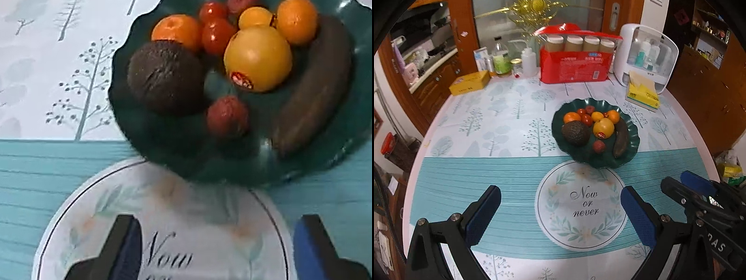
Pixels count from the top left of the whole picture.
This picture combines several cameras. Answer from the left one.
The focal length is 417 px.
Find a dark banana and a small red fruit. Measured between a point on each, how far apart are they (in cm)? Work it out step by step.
Dark banana: at (315, 89), depth: about 30.3 cm
Small red fruit: at (226, 115), depth: about 31.1 cm
Difference in the image plane: about 6.8 cm
Depth difference = 31.1 - 30.3 = 0.8 cm
Distance = sqrt(difference in the image plane^2 + depth difference^2) = sqrt(6.8^2 + 0.8^2) = 6.8 cm
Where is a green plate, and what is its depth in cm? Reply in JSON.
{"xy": [365, 55], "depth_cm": 33.3}
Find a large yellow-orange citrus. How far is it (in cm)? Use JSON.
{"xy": [257, 59], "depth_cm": 31.5}
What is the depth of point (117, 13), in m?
0.457
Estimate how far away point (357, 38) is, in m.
0.346
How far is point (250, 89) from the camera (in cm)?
33.3
